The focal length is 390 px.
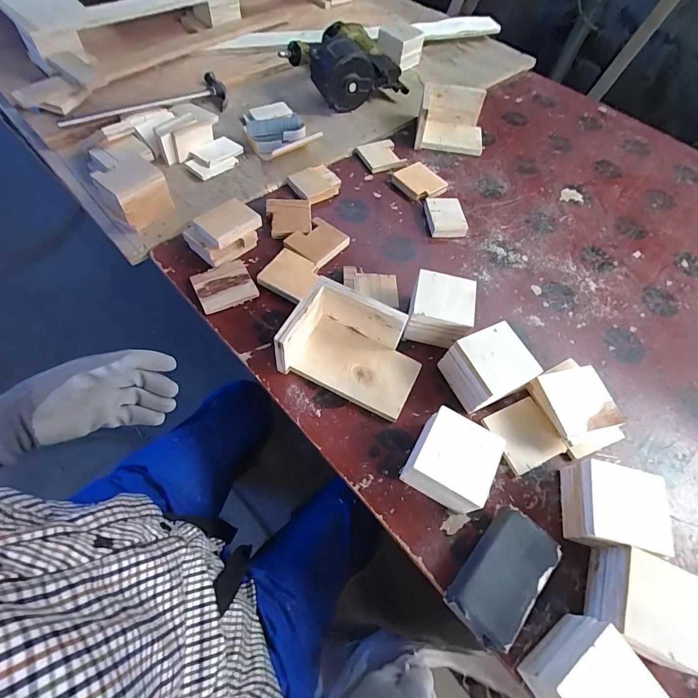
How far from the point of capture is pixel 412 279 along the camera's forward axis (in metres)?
0.68

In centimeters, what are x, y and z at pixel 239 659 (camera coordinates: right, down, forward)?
(-11.5, 32.8, 41.0)

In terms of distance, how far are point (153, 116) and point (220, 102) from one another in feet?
0.51

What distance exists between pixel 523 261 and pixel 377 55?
0.61 metres

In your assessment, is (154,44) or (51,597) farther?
(154,44)

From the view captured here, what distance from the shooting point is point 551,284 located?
0.71 meters

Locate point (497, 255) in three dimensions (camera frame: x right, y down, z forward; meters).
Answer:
(0.283, -0.179, 0.741)

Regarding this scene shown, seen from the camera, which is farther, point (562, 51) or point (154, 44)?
point (562, 51)

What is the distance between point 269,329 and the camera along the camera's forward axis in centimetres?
61.2

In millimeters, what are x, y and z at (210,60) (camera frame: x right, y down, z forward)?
(-316, -659, 887)

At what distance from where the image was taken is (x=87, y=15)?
71.5 cm

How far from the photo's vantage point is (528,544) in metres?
0.46

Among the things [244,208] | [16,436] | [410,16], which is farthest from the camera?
[410,16]

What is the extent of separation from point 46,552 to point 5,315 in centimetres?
136.4

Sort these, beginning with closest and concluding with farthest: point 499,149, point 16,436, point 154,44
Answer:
point 16,436
point 154,44
point 499,149

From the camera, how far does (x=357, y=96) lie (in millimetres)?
891

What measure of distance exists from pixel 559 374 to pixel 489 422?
11.8 cm

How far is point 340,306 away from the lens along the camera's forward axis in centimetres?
57.5

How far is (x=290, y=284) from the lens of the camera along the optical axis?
0.64 m

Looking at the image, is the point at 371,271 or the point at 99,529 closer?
the point at 99,529

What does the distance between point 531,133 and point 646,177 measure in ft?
0.91

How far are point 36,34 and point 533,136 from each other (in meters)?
1.06

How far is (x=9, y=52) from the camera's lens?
0.77m
